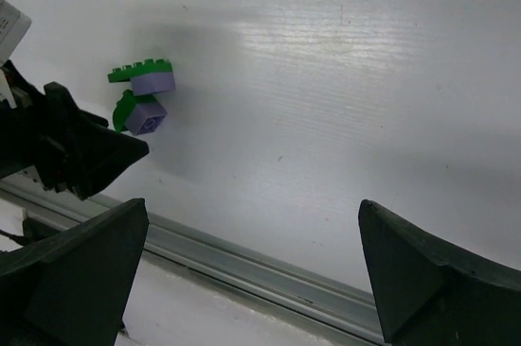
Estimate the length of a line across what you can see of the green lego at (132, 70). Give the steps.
Actual size ≈ 6.9 cm
Edges: (108, 76), (170, 63)
Size in the image = √((170 − 108)² + (76 − 63)²) = 63 px
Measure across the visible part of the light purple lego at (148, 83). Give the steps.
Actual size ≈ 4.3 cm
Edges: (131, 87), (173, 79)
Size in the image = √((173 − 131)² + (87 − 79)²) = 43 px
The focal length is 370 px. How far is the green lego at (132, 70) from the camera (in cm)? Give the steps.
Depth = focal length × actual size ÷ size in the image = 370 × 6.9 ÷ 63 = 40.5 cm
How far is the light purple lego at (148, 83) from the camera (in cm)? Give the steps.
Depth = focal length × actual size ÷ size in the image = 370 × 4.3 ÷ 43 = 37.0 cm
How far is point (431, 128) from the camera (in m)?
0.294
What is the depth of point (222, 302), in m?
0.434
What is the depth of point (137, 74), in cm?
37.7
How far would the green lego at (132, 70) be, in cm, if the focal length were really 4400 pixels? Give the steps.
Depth = focal length × actual size ÷ size in the image = 4400 × 6.9 ÷ 63 = 481.9 cm
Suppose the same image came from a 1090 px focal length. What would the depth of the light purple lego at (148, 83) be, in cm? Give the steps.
Depth = focal length × actual size ÷ size in the image = 1090 × 4.3 ÷ 43 = 109.0 cm
